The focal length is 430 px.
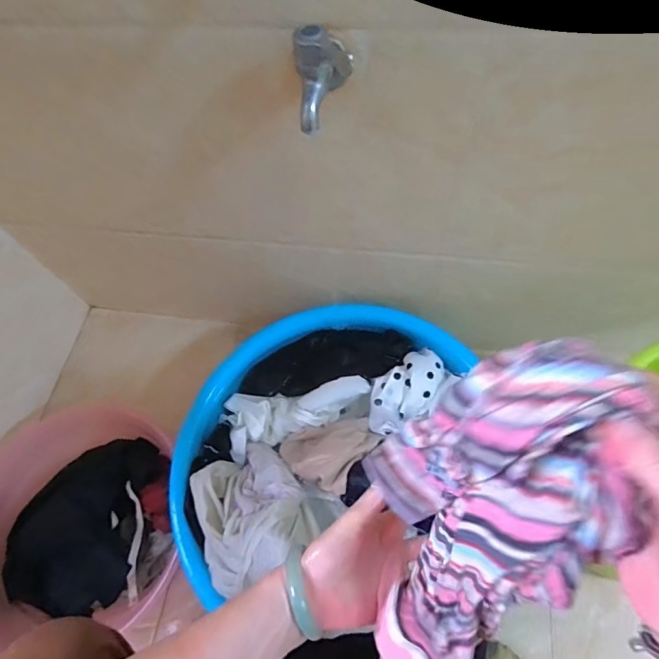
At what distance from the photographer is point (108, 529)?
0.673 meters

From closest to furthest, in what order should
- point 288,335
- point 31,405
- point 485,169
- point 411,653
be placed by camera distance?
point 411,653
point 485,169
point 288,335
point 31,405

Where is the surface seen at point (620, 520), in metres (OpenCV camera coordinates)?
(0.141, 0.092, 0.209)

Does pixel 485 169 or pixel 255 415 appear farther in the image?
pixel 255 415

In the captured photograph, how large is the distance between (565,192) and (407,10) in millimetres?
260

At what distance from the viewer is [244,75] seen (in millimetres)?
413

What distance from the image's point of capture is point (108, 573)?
0.655m

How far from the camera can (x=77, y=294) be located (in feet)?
2.836

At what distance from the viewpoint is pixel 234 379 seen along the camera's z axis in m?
0.690

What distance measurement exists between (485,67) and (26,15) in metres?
0.418

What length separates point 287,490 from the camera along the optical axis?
58.9 centimetres

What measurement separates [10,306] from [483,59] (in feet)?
2.613

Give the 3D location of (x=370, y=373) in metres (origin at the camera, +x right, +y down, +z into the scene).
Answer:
(0.065, 0.069, 0.677)

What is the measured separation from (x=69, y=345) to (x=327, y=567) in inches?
31.06

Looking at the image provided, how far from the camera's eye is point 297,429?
660 mm

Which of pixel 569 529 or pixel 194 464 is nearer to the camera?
pixel 569 529

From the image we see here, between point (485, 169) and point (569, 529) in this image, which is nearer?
point (569, 529)

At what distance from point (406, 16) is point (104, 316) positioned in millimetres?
837

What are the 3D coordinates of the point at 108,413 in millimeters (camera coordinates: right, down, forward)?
(-414, 157, 808)

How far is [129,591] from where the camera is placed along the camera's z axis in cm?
64.8

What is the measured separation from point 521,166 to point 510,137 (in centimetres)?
4.1

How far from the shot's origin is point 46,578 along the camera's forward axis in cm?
64.8

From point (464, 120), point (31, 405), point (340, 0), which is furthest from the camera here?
point (31, 405)
